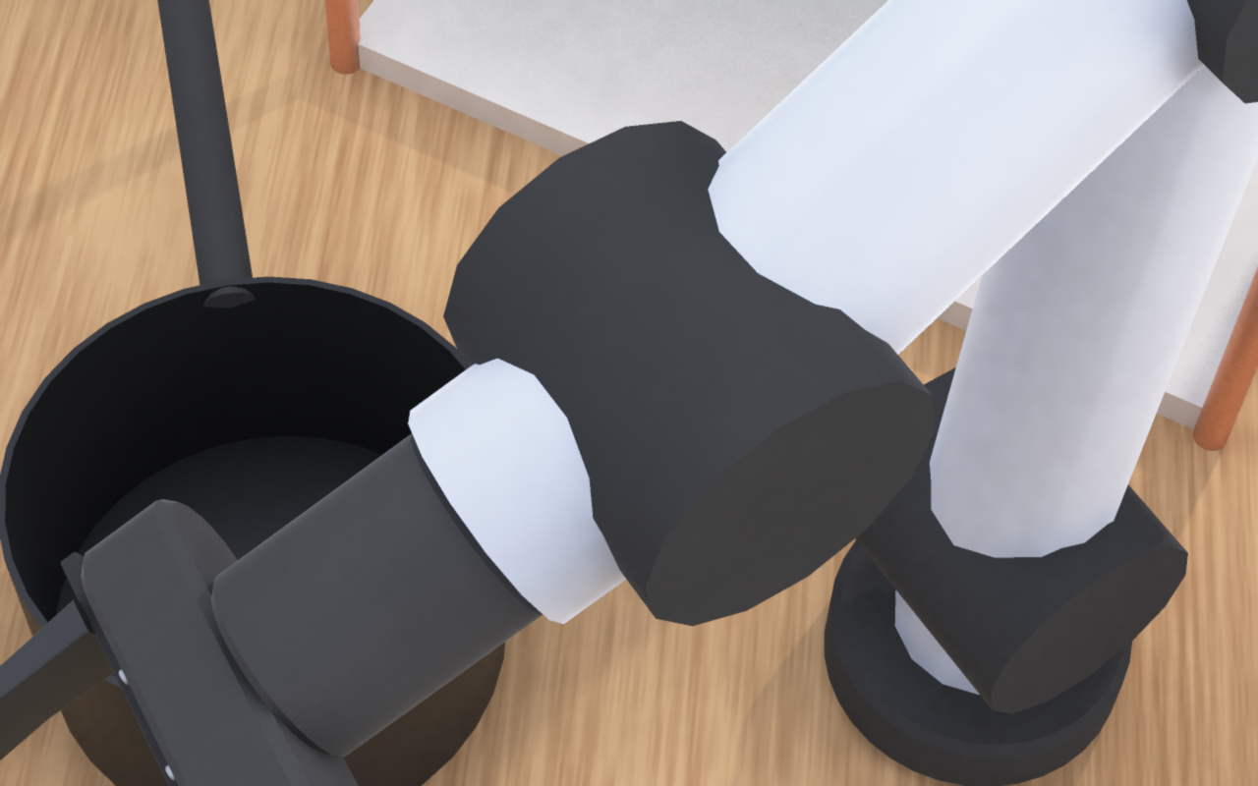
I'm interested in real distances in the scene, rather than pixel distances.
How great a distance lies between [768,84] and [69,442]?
0.393 meters

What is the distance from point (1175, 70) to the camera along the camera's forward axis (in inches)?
28.67

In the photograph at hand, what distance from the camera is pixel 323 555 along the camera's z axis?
728 millimetres

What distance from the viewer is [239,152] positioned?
1269mm

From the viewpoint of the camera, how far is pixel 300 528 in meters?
0.740

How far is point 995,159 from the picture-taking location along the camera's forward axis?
2.337 ft

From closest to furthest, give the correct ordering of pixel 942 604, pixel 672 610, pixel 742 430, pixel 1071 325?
pixel 742 430
pixel 672 610
pixel 1071 325
pixel 942 604

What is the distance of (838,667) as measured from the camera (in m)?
1.098

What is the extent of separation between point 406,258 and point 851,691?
0.307 m

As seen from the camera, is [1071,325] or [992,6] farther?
[1071,325]

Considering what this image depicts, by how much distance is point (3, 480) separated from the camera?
3.371 ft

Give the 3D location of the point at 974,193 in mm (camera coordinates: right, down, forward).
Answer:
(93, -54, 714)

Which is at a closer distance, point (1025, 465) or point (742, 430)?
point (742, 430)

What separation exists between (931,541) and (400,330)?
237 millimetres

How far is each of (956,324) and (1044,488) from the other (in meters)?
0.281

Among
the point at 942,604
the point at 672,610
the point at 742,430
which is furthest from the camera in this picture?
the point at 942,604

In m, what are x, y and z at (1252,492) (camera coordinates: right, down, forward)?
(0.278, 0.045, 1.182)

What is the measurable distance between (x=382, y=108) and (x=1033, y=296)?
1.622 feet

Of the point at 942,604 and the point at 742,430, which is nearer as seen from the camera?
the point at 742,430

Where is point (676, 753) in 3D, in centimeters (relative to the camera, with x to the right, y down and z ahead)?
(2.0, 15.0, 110.0)

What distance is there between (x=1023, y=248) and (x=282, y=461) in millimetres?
418

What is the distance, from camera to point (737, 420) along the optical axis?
0.682 m

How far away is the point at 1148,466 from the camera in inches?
46.78
